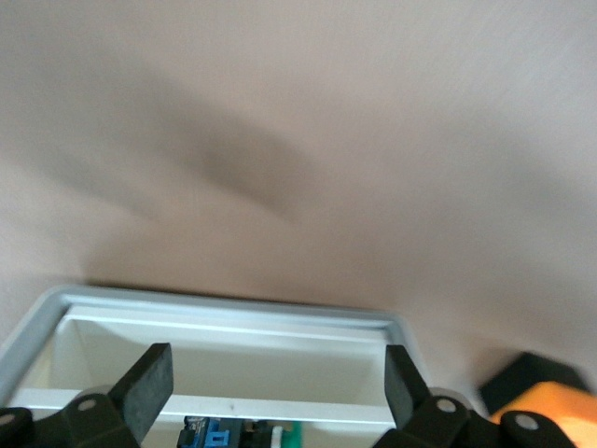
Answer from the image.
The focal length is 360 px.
I wonder if point (28, 418) is further away from the camera than the button at pixel (244, 434). (Y/N)
N

Quick one: depth of point (582, 57)? Answer in cm.
19.1 centimeters

I want to know how far point (127, 358) is from the camera. Answer in cm.
28.4 centimeters

What is the depth value of point (311, 329)? Answer in cm.
28.7 centimeters

Distance from point (248, 355) to the button at pixel (244, 434)? Answer in cm.
7.5 centimeters

Please tell me the depth of point (131, 251) as seen from the camera. Answer in cm.
26.7 centimeters

